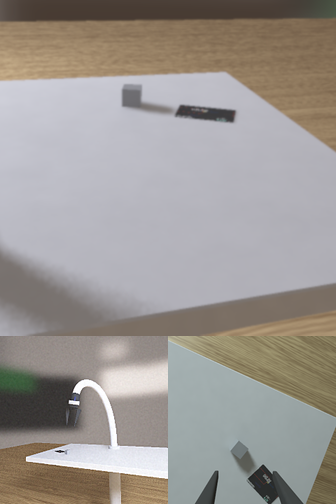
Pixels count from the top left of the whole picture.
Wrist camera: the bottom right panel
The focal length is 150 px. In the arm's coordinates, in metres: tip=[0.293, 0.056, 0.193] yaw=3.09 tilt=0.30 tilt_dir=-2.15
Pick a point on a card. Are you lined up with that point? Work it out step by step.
Card: at (263, 484)
Going straight down, the gripper lands at: (225, 438)
Error right in the picture ≈ 0.090 m
Error up in the picture ≈ -0.110 m
Picture right, in the arm's axes = (cos(yaw), sin(yaw)) = (cos(3.09), sin(3.09)) = (-0.999, 0.052)
Picture up, in the arm's axes = (-sin(yaw), cos(yaw)) = (-0.052, -0.999)
Move = error right × picture right + error up × picture up = 0.090 × (-0.999, 0.052) + (-0.110) × (-0.052, -0.999) = (-0.084, 0.115) m
New position = tip + move = (0.293, 0.056) + (-0.084, 0.115) = (0.209, 0.171) m
Distance to move = √((-0.084)² + 0.115²) = 0.142 m
Lined up (within 0.02 m)? 0.142 ≥ 0.02, so no
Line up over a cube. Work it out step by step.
Cube: at (238, 448)
Going straight down, the gripper lands at: (225, 438)
Error right in the picture ≈ 0.023 m
Error up in the picture ≈ -0.017 m
Picture right, in the arm's axes = (cos(yaw), sin(yaw)) = (cos(3.09), sin(3.09)) = (-0.999, 0.052)
Picture up, in the arm's axes = (-sin(yaw), cos(yaw)) = (-0.052, -0.999)
Move = error right × picture right + error up × picture up = 0.023 × (-0.999, 0.052) + (-0.017) × (-0.052, -0.999) = (-0.022, 0.018) m
New position = tip + move = (0.293, 0.056) + (-0.022, 0.018) = (0.271, 0.074) m
Distance to move = √((-0.022)² + 0.018²) = 0.028 m
Lined up already (within 0.02 m)? 0.028 ≥ 0.02, so no
